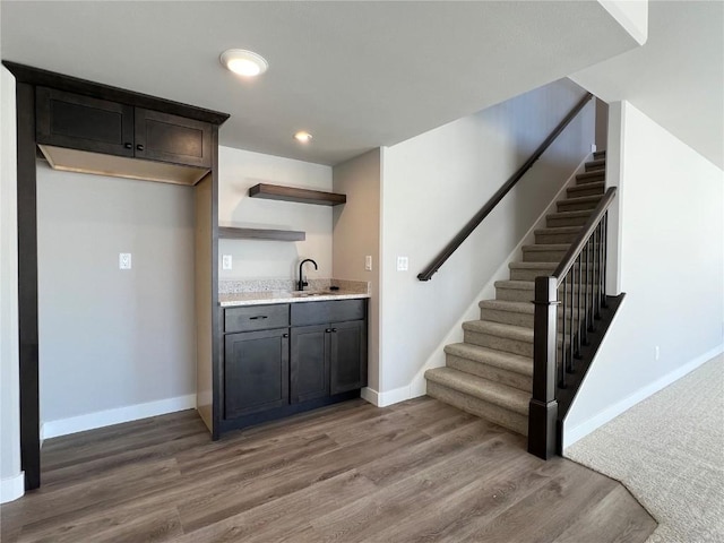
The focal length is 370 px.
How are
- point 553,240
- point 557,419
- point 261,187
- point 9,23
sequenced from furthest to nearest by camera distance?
point 553,240 > point 261,187 > point 557,419 > point 9,23

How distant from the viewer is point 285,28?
1.51m

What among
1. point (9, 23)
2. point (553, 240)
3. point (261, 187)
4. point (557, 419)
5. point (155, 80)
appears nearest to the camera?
point (9, 23)

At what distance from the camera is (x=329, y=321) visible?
2984mm

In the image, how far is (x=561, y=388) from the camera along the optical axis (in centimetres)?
250

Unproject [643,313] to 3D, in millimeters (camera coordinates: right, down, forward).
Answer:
(2302, 347, 3025)

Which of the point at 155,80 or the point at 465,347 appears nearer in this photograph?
the point at 155,80

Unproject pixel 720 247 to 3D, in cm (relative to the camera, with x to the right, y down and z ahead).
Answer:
(430, -29, 444)

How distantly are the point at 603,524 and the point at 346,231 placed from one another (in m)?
2.60

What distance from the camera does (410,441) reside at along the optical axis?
2488mm

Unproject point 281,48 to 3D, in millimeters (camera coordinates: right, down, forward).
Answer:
(-360, -994, 1644)

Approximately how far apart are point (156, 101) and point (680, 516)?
3.48 m

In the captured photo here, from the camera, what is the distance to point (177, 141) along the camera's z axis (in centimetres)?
230

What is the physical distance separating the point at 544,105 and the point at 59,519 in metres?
5.45

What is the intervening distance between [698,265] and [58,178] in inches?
230

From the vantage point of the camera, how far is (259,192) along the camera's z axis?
117 inches

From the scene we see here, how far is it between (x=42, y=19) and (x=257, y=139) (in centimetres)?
147

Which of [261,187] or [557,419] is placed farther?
[261,187]

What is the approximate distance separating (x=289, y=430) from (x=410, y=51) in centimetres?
246

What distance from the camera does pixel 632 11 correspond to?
150 cm

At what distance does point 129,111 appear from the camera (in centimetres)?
214

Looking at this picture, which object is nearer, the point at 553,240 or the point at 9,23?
the point at 9,23

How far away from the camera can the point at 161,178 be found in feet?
9.04
